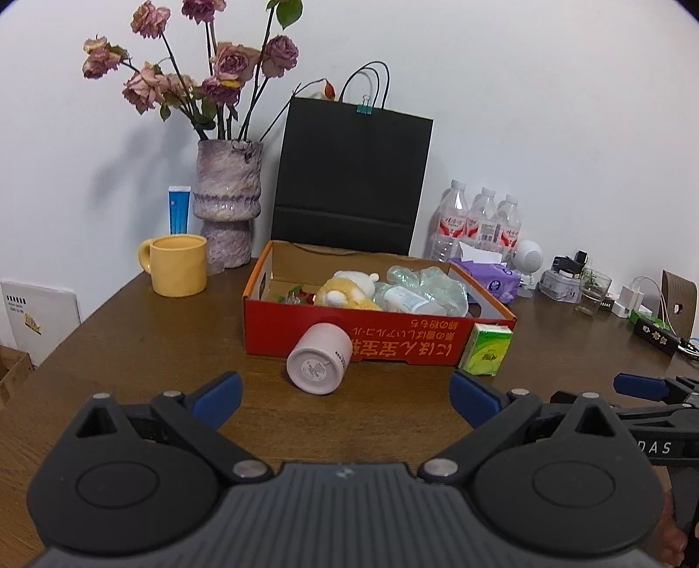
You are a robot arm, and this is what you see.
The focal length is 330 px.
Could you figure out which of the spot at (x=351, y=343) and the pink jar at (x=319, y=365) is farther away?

the spot at (x=351, y=343)

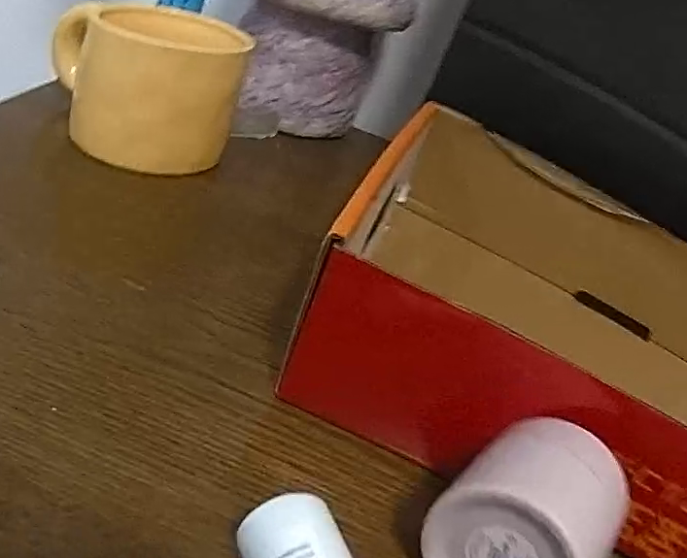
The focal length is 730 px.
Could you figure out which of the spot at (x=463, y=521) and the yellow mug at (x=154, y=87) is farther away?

the yellow mug at (x=154, y=87)

